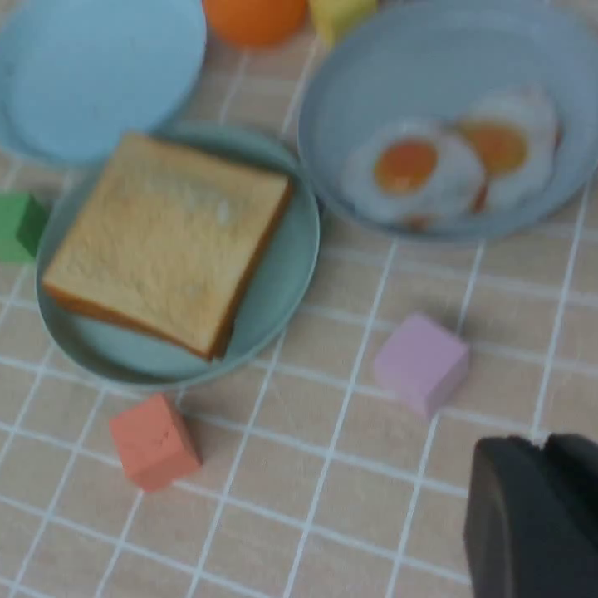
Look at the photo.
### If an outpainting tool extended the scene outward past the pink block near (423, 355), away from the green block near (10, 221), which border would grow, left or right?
right

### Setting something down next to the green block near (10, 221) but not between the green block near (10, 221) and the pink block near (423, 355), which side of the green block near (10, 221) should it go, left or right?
left

